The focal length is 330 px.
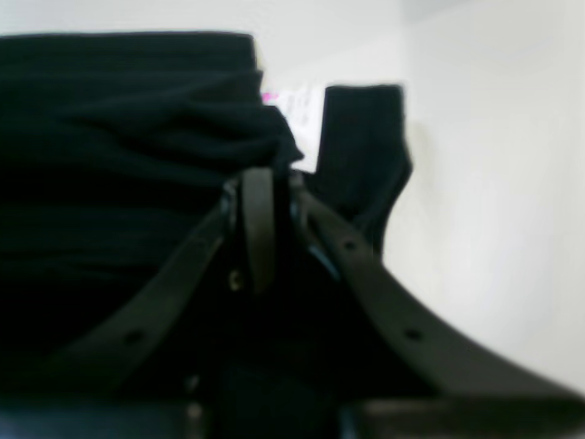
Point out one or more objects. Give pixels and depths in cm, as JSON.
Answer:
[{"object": "white label", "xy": [304, 119], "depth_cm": 16.5}]

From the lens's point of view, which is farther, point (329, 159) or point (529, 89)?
point (529, 89)

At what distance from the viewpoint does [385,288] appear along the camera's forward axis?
2.76 inches

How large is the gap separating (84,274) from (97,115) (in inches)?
2.80

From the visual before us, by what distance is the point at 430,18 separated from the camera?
8.53 inches

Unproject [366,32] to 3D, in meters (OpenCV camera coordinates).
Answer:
(0.045, -0.116, 0.208)

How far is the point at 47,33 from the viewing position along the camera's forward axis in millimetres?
168

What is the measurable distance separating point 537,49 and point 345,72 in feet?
0.422

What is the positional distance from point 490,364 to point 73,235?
0.154 metres

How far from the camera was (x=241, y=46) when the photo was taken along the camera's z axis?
17.7 centimetres

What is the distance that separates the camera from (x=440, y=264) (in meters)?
0.173

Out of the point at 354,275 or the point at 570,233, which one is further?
the point at 570,233

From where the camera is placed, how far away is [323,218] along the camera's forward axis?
0.096 meters

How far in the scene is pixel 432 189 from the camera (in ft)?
0.605

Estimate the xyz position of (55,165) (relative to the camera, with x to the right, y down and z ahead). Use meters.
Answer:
(-0.105, -0.024, 0.142)

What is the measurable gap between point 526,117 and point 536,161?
0.029 metres

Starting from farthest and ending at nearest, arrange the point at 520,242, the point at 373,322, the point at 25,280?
the point at 520,242 → the point at 25,280 → the point at 373,322

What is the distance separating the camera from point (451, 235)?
0.586ft
